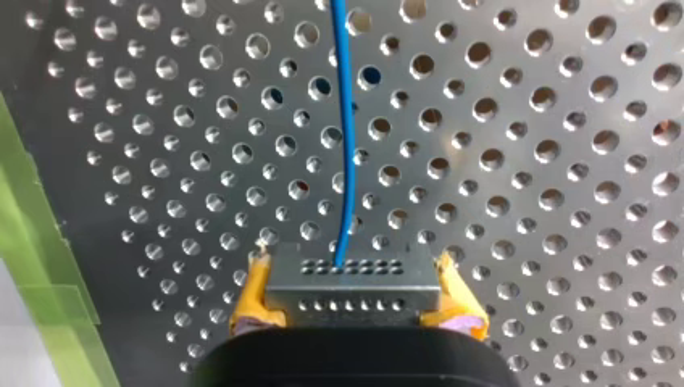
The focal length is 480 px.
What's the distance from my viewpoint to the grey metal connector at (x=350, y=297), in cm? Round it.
11
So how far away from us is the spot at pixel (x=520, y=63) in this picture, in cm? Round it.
17
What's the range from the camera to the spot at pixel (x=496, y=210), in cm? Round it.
20
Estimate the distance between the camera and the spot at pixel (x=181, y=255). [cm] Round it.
23
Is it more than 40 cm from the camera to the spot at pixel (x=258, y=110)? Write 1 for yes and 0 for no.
0
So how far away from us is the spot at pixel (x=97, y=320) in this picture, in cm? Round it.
26
